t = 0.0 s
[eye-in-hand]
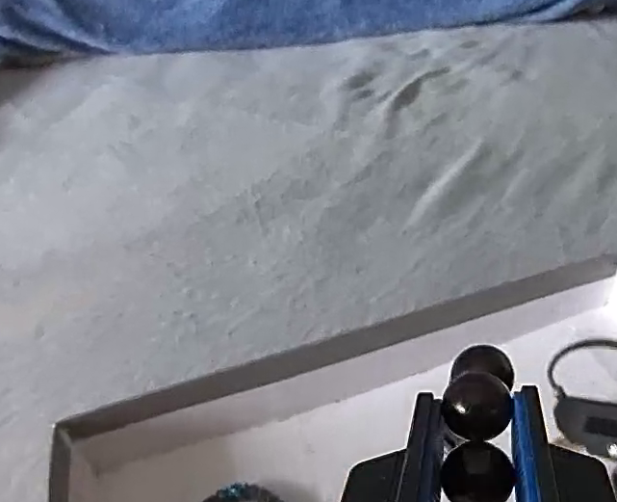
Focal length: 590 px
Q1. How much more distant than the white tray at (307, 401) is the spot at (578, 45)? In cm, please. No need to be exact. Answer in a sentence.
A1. The distance from the camera to the spot at (578, 45) minus the distance to the white tray at (307, 401) comes out to 43 cm.

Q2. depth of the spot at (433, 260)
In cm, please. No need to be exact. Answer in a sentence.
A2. In camera coordinates, the spot at (433, 260) has a depth of 36 cm.

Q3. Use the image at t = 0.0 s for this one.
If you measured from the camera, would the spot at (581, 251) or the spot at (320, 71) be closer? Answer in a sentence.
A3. Of the spot at (581, 251) and the spot at (320, 71), nearest the camera position is the spot at (581, 251).

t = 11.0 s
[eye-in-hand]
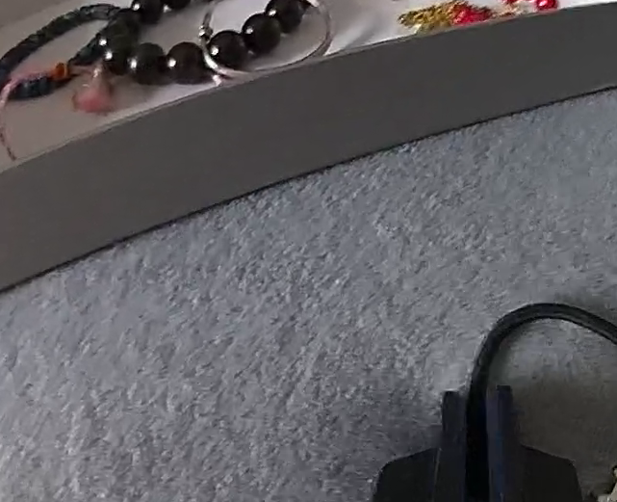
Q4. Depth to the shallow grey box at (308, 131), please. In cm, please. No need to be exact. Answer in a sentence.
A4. The depth of the shallow grey box at (308, 131) is 15 cm.

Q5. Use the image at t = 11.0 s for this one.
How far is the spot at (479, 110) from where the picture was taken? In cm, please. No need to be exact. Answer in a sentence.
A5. The range from the camera to the spot at (479, 110) is 17 cm.

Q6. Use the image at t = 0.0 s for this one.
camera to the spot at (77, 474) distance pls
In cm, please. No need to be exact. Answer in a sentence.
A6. Relative to the camera, the spot at (77, 474) sits at a depth of 24 cm.

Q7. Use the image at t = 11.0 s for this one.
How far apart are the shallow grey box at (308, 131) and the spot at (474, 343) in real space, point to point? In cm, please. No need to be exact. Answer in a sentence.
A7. The distance separating the shallow grey box at (308, 131) and the spot at (474, 343) is roughly 7 cm.

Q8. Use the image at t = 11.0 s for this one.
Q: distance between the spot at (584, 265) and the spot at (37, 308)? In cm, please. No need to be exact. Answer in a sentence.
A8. The spot at (584, 265) and the spot at (37, 308) sit about 14 cm from each other.

